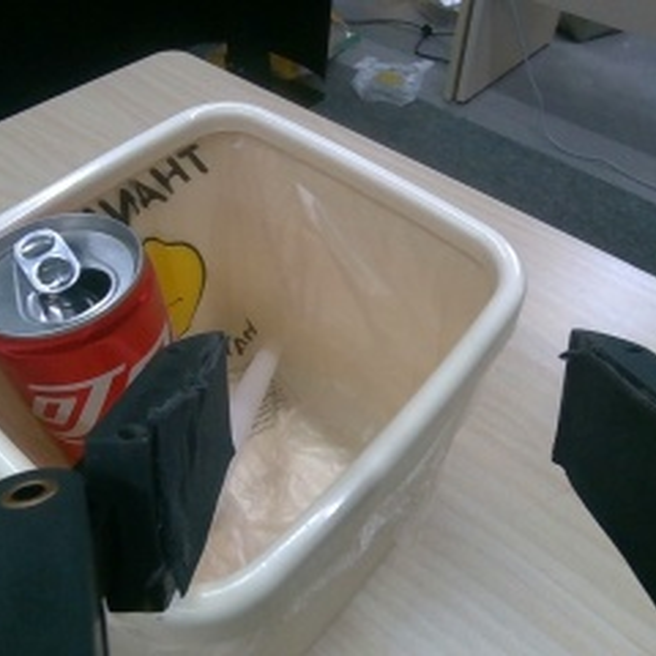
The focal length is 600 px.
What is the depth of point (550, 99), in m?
1.759
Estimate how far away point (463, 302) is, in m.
0.226
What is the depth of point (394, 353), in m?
0.275
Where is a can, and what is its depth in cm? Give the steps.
Pixel: (61, 302)
Opposite edges: (5, 373), (149, 264)
Size in pixels = sqrt((149 - 5)^2 + (373 - 264)^2) = 181 px
Actual size ≈ 5.3 cm
Distance from the camera = focal length * actual size / size in pixels = 600 * 5.3 / 181 = 17.6 cm
